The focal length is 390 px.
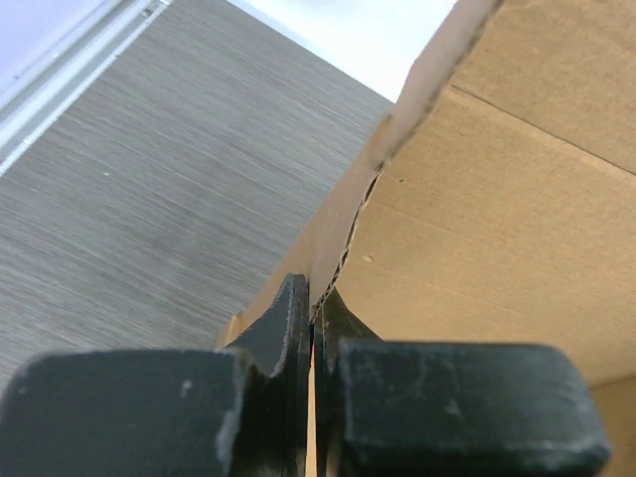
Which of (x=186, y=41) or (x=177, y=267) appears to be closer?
(x=177, y=267)

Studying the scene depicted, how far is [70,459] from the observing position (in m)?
0.029

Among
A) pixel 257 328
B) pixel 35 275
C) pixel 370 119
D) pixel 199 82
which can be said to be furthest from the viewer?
pixel 370 119

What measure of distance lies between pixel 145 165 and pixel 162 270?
90 millimetres

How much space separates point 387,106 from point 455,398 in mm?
453

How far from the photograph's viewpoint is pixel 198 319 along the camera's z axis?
0.284 metres

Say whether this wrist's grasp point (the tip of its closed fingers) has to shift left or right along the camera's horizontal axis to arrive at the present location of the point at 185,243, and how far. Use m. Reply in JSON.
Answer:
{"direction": "left", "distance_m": 0.100}

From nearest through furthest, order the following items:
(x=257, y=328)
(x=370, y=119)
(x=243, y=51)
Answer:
(x=257, y=328)
(x=243, y=51)
(x=370, y=119)

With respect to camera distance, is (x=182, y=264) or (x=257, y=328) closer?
(x=257, y=328)

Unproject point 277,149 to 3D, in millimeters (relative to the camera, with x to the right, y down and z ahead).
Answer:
(-39, -86, 367)

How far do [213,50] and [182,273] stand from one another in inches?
9.09

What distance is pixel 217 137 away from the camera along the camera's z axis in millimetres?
347

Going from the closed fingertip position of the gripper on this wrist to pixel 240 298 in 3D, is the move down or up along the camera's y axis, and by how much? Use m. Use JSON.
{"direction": "down", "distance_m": 0.027}

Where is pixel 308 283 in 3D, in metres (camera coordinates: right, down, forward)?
(-0.004, 0.015, 0.134)

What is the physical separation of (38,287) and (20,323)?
0.079 ft

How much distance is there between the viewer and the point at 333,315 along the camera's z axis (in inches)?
4.07

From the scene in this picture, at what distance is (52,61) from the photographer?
34.3 centimetres

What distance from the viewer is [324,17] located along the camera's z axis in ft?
1.426

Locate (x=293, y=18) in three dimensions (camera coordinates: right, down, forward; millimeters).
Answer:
(-29, -253, 441)

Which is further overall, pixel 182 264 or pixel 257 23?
pixel 257 23

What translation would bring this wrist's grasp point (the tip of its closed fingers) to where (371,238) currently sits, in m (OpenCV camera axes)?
(0.028, -0.019, 0.037)

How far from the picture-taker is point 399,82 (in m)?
0.472

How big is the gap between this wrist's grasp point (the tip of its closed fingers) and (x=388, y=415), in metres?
0.118

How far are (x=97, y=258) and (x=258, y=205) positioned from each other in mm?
130

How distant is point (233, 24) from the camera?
1.328 ft

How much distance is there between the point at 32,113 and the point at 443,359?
14.98 inches

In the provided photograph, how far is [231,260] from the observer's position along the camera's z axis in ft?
1.016
